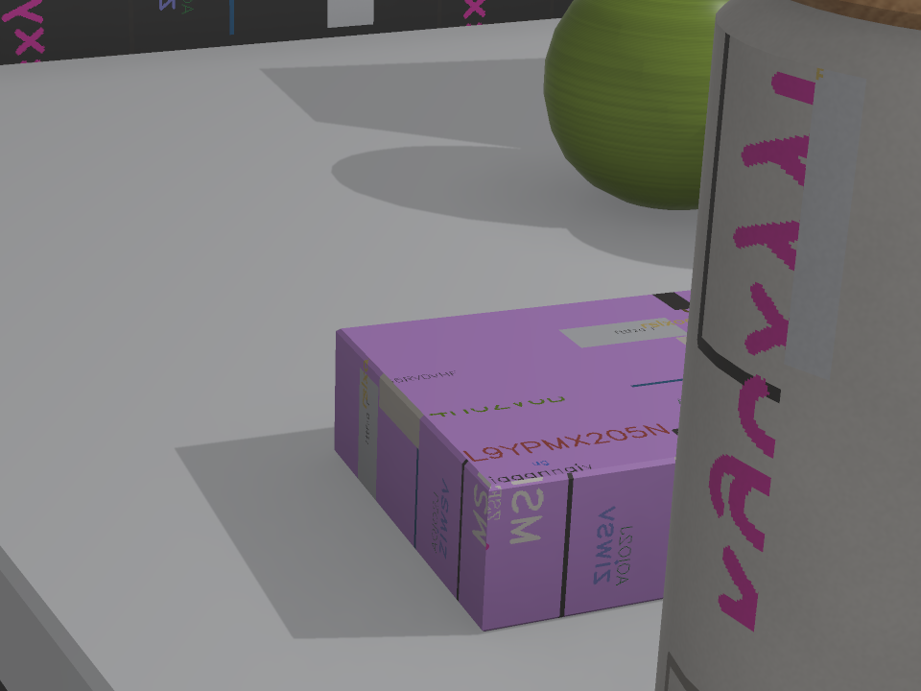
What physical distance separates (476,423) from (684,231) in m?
0.225

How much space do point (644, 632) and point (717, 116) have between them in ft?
0.412

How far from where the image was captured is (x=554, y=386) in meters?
0.341

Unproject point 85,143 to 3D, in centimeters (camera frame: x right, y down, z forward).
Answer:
(-12.7, -6.8, 60.1)

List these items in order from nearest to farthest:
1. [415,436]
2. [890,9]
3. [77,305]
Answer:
[890,9] → [415,436] → [77,305]

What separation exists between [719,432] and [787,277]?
0.025 m

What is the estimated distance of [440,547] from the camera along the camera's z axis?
0.323 metres

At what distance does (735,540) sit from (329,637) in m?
0.108

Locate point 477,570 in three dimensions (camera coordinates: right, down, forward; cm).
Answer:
(0.3, 3.9, 30.8)

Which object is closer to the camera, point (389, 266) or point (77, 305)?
point (77, 305)

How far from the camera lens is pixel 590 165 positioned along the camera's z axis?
21.05 inches

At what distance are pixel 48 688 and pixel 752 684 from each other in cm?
14.5

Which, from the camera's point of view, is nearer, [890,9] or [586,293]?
[890,9]

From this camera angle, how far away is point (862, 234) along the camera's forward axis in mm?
194

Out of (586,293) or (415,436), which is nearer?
(415,436)

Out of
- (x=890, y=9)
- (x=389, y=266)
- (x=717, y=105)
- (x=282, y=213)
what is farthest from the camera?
(x=282, y=213)

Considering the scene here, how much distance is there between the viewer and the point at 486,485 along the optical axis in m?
0.301

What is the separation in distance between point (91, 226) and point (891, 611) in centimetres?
35.4

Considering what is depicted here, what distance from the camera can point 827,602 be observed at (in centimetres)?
20.9

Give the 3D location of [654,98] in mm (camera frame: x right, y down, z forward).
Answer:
(56, -71, 510)

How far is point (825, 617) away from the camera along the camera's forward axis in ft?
0.689

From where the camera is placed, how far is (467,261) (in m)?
0.499

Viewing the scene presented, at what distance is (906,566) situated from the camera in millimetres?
203
